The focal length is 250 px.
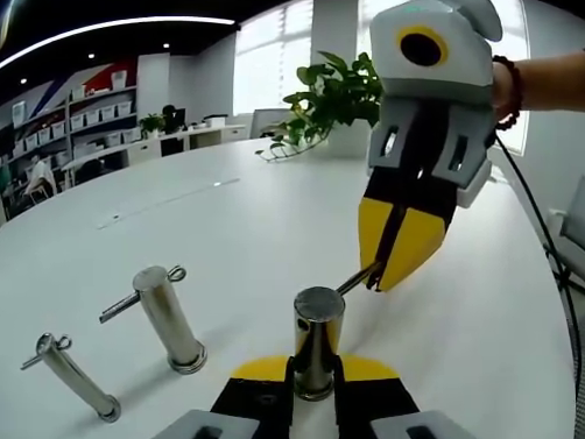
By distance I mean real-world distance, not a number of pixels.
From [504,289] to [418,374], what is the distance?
15.5cm

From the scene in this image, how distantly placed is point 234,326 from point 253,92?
4.064 metres

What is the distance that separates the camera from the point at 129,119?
388.1cm

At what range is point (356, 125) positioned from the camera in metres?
0.664

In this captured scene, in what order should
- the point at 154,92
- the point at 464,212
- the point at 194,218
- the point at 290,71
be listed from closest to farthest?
the point at 194,218 → the point at 464,212 → the point at 290,71 → the point at 154,92

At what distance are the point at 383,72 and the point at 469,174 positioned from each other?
7.8 centimetres

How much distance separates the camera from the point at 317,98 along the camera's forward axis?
0.656 metres

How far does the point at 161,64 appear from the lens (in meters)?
3.948

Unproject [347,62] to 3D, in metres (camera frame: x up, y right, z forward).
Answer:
(1.735, 0.559, 2.243)

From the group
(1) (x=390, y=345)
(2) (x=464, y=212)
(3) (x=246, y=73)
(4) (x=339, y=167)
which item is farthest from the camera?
(3) (x=246, y=73)

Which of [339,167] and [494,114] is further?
[339,167]

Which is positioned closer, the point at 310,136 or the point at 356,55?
the point at 310,136

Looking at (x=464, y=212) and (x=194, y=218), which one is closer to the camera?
(x=194, y=218)

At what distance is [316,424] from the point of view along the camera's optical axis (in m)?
0.091

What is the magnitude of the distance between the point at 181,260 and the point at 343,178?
1.235 feet

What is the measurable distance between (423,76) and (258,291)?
0.190 meters

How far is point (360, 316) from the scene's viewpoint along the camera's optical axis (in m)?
0.164

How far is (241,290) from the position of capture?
190 mm

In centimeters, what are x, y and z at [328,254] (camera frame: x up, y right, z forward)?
(-3.4, 3.5, 23.9)

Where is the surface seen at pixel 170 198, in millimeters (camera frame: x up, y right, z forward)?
(42, -217, 401)

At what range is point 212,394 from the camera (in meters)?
0.106

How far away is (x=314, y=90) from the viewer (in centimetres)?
75.5

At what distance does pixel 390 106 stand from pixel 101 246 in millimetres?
351
